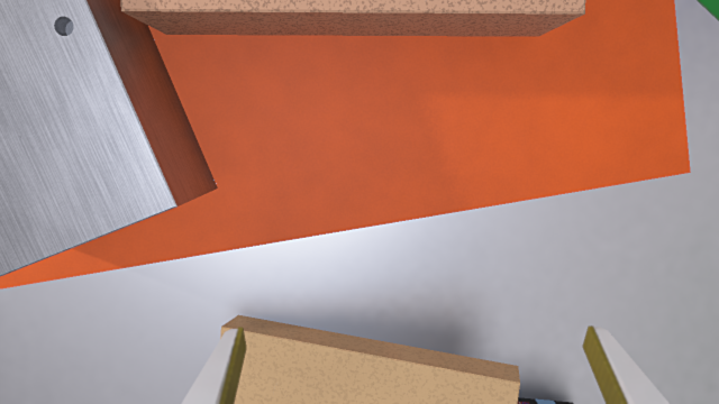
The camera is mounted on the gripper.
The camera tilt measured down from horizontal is 83 degrees.
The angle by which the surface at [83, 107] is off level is 0 degrees.
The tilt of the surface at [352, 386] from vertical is 76 degrees.
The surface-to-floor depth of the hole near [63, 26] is 8 mm.
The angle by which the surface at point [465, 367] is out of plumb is 1 degree.
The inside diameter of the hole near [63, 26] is 7 mm.
